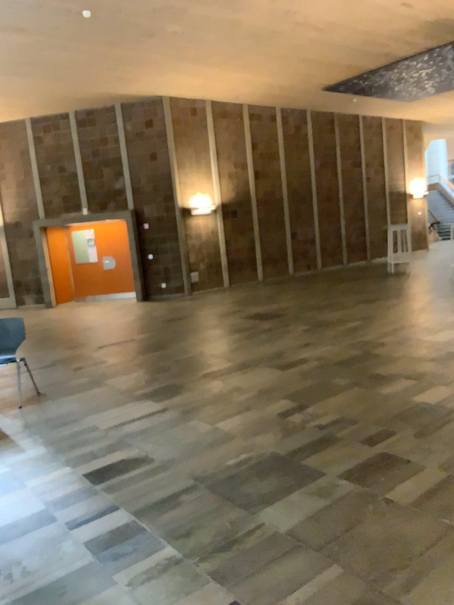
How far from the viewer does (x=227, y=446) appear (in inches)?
137

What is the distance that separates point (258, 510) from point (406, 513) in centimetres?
75

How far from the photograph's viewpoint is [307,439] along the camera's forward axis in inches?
137

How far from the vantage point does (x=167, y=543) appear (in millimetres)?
2453

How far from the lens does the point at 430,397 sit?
402 centimetres

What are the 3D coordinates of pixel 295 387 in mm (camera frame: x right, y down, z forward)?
(613, 787, 4594)

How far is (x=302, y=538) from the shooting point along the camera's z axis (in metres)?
2.39

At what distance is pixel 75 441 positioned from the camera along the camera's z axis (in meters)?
3.81

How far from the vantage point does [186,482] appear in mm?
3041

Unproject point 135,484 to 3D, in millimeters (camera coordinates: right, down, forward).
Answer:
(-563, 1112, 3066)

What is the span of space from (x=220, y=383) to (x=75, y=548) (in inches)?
101

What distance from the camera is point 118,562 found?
2.35 meters

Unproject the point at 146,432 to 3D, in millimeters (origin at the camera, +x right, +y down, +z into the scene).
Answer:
(-620, 1005, 3865)

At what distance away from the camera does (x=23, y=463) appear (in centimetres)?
354

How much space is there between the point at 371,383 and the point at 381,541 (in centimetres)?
229

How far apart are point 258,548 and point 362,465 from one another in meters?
0.97
